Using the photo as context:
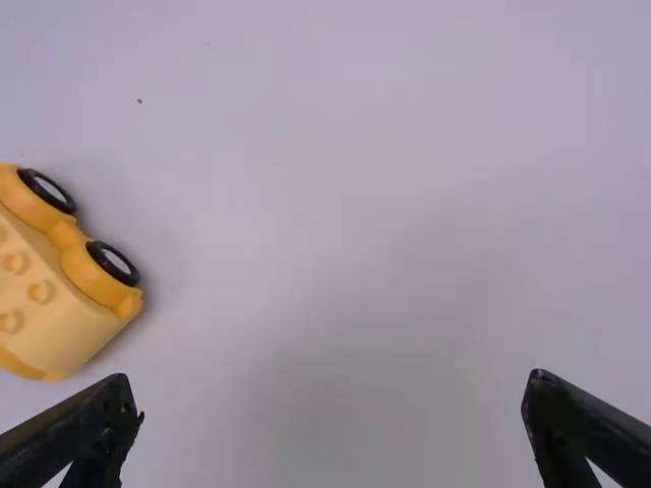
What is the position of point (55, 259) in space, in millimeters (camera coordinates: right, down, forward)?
(-113, 5, 165)

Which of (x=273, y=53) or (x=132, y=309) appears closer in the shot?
(x=132, y=309)

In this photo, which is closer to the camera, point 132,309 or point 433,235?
point 132,309

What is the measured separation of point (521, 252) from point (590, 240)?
0.119ft

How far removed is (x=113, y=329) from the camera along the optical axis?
175 millimetres

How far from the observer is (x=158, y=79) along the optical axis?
8.22 inches

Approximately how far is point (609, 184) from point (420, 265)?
10.8 centimetres

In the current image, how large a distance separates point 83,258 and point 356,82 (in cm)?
15.5

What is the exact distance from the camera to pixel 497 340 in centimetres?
19.2

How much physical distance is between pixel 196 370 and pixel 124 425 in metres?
0.101

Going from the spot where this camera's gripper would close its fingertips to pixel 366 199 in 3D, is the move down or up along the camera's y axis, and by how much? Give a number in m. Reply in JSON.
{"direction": "up", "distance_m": 0.059}

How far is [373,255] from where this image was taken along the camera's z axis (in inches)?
7.76

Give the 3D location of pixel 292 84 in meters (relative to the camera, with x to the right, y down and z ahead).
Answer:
(-0.018, -0.086, 0.209)

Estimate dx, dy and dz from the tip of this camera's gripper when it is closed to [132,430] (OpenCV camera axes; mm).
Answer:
(-48, 9, 1)

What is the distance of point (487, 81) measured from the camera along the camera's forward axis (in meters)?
0.210

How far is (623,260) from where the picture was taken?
0.198 metres

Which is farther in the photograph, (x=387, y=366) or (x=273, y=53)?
(x=273, y=53)

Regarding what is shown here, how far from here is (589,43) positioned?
0.214m

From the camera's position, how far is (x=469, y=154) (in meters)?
0.205

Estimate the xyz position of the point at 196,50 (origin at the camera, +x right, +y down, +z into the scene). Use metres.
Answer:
(-0.069, -0.106, 0.211)

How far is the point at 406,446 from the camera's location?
185 millimetres

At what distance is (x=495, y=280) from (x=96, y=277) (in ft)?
0.597

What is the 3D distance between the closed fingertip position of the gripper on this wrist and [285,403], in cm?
10.2

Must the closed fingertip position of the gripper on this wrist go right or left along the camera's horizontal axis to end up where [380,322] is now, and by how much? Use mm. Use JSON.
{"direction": "right", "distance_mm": 25}

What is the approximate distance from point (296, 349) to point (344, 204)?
74 millimetres
